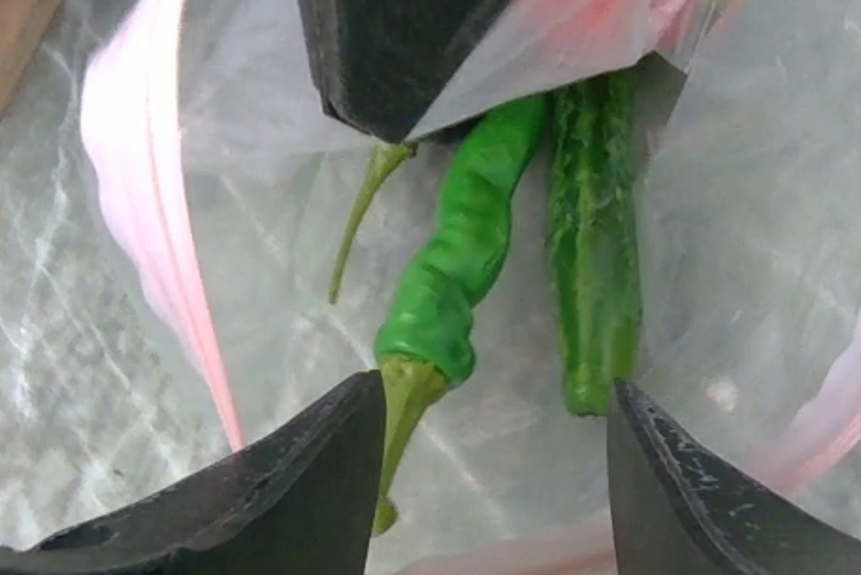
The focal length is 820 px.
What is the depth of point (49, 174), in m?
0.35
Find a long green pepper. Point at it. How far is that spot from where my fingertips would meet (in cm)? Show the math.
Where the fingertips would meet: pixel (495, 395), depth ≈ 14.9 cm
Long green pepper: pixel (451, 274), depth ≈ 21.1 cm
Ahead = object depth − fingertip depth = 21.1 − 14.9 = 6.2 cm
Right of the fingertips ≈ -1.4 cm
Down from the fingertips ≈ -2.4 cm
Distance = √(ahead² + right² + down²) = √(6.2² + (-1.4)² + (-2.4)²) = 6.8 cm
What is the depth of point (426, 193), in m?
0.31
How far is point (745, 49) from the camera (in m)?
0.31
